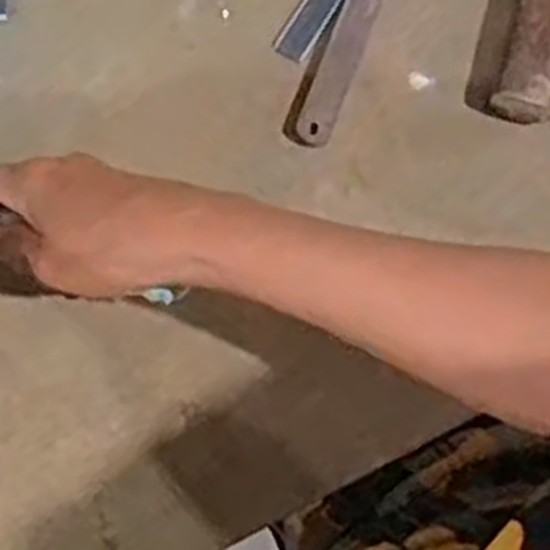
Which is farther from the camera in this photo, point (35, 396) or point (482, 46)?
point (482, 46)

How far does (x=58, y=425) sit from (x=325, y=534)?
14.3 centimetres

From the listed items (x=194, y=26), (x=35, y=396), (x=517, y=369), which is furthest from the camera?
(x=194, y=26)

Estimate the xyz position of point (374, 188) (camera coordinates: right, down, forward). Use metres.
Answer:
(0.052, -0.046, 0.548)

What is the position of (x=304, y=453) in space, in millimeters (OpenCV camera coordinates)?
(14, 87, 522)

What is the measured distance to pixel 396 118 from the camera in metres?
0.558

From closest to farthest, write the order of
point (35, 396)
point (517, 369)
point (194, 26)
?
point (517, 369) < point (35, 396) < point (194, 26)

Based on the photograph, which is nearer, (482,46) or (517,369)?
(517,369)

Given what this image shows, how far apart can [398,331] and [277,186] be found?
14.8cm

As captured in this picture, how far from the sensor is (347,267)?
0.423m

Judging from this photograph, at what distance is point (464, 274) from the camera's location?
1.386 ft

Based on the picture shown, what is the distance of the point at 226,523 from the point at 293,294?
142mm

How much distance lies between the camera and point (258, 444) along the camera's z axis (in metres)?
0.520

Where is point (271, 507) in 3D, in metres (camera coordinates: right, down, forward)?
(-0.003, 0.111, 0.514)

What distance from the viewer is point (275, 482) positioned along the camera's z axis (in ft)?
1.697

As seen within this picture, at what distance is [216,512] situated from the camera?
0.510 m

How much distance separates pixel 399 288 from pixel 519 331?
0.156 ft

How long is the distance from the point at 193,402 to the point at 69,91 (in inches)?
7.07

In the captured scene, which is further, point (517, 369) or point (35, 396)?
point (35, 396)

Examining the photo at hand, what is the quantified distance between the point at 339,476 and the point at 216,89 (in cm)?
21.0

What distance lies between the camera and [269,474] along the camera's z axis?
0.518 meters

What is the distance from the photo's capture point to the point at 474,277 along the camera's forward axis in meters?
0.421

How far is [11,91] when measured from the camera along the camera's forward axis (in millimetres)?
545
